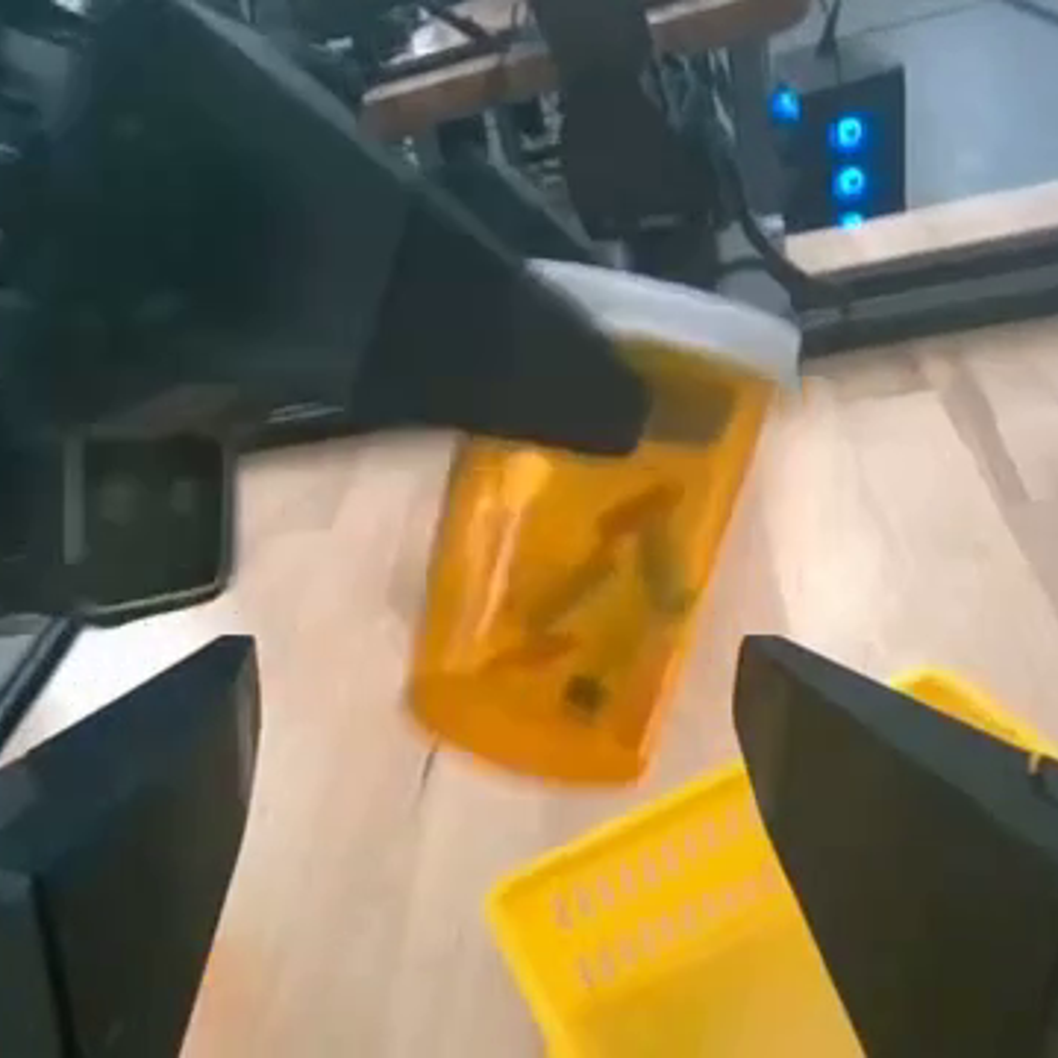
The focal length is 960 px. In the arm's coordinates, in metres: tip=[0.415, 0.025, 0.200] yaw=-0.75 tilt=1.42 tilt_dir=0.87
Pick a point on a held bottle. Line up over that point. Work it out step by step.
Held bottle: pixel (589, 574)
Spot straight below the gripper: below the picture
Gap right in the picture ≈ 0.011 m
Gap up in the picture ≈ 0.024 m
Picture right, in the arm's axes = (cos(yaw), sin(yaw)) = (cos(-0.75), sin(-0.75)) = (0.732, -0.682)
Picture up, in the arm's axes = (-sin(yaw), cos(yaw)) = (0.682, 0.732)
Move = gap right * picture right + gap up * picture up = 0.011 * (0.732, -0.682) + 0.024 * (0.682, 0.732) = (0.024, 0.010) m
Goal = tip + move = (0.415, 0.025) + (0.024, 0.010) = (0.439, 0.035) m
Distance to move = sqrt(0.024^2 + 0.010^2) = 0.026 m
Lined up already (within 0.02 m)? 0.026 >= 0.02, so no
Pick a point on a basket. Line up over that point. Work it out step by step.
Basket: pixel (721, 880)
Spot straight below the gripper: below the picture
Gap right in the picture ≈ 0.032 m
Gap up in the picture ≈ 0.109 m
Picture right, in the arm's axes = (cos(yaw), sin(yaw)) = (cos(-0.75), sin(-0.75)) = (0.732, -0.682)
Picture up, in the arm's axes = (-sin(yaw), cos(yaw)) = (0.682, 0.732)
Move = gap right * picture right + gap up * picture up = 0.032 * (0.732, -0.682) + 0.109 * (0.682, 0.732) = (0.098, 0.058) m
Goal = tip + move = (0.415, 0.025) + (0.098, 0.058) = (0.513, 0.083) m
Distance to move = sqrt(0.098^2 + 0.058^2) = 0.114 m
Lined up already (within 0.02 m)? 0.114 >= 0.02, so no
